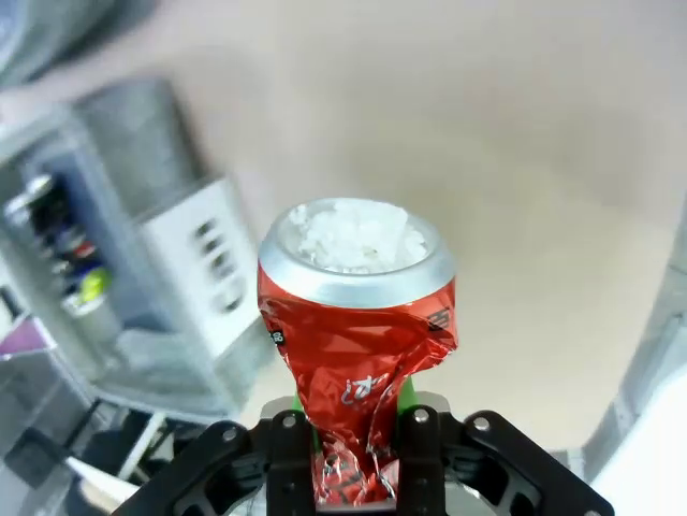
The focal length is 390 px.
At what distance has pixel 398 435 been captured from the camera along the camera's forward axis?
0.097m

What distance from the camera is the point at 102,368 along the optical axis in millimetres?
382

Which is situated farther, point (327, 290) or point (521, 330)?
point (521, 330)

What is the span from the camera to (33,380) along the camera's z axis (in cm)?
165.8

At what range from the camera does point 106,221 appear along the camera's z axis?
0.309 m

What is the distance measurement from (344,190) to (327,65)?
0.082 m

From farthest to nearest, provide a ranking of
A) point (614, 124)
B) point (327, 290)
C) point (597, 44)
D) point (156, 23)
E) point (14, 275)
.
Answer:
point (14, 275)
point (156, 23)
point (614, 124)
point (597, 44)
point (327, 290)

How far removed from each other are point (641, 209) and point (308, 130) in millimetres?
228

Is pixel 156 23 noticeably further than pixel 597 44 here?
Yes

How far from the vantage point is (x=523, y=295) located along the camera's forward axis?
267mm

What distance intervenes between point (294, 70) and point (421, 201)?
114mm

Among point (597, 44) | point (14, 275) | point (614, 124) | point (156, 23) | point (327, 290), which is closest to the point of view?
point (327, 290)

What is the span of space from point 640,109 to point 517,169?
9.2 centimetres

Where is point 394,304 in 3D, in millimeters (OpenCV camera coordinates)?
(11, 9, 88)

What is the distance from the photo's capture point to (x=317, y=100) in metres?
0.222

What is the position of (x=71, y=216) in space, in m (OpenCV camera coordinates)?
(-0.258, -0.046, 0.306)

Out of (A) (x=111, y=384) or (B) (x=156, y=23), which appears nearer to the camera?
(B) (x=156, y=23)

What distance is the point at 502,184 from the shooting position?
226mm

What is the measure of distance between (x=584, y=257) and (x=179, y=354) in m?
0.372

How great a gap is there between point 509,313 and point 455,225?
8.6cm

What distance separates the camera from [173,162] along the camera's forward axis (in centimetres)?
22.8

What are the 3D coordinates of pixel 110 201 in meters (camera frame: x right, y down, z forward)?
(-0.128, -0.035, 0.187)

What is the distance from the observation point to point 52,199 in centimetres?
27.9
